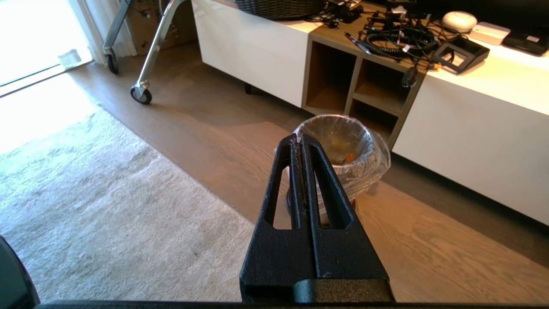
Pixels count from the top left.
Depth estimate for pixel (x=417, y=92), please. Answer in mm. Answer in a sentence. In camera coordinates, pixel (x=417, y=92) has a depth of 786 millimetres.
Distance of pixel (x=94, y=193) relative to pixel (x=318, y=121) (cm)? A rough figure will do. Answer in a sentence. The distance of pixel (x=318, y=121) from pixel (x=94, y=193) is about 82 centimetres.
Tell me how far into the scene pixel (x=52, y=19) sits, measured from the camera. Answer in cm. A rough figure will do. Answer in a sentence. The depth of pixel (x=52, y=19) is 143 centimetres.
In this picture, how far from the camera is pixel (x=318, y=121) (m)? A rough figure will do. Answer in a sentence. From where the picture was taken, pixel (x=318, y=121) is about 0.80 metres away.
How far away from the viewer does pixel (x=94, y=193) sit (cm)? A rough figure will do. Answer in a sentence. Relative to the camera, pixel (x=94, y=193) sits at a depth of 99 centimetres.
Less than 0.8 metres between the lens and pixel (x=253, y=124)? No.
